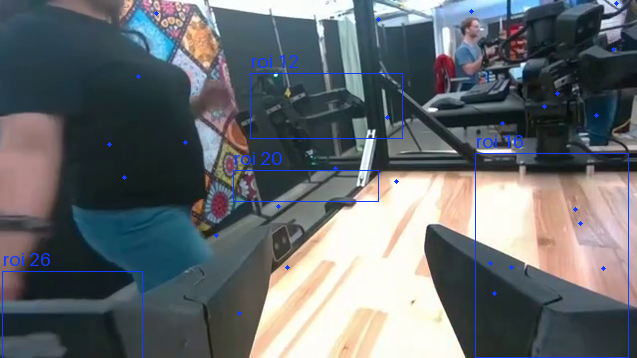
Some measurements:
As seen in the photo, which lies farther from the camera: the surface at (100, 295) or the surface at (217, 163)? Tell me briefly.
The surface at (217, 163) is farther.
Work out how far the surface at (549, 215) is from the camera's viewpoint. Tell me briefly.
It's roughly 48.1 centimeters from the lens.
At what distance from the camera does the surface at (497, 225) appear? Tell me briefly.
Looks like 47.9 centimeters.
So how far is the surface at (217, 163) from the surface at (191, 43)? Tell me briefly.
Close to 85.5 centimeters.
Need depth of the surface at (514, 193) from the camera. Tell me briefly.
Depth: 57.1 centimeters.
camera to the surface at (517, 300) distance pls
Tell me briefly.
6.4 centimeters, roughly.
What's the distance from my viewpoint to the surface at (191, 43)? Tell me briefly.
About 222.8 centimeters.
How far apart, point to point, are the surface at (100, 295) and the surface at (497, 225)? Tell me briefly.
About 177.8 centimeters, straight-line.
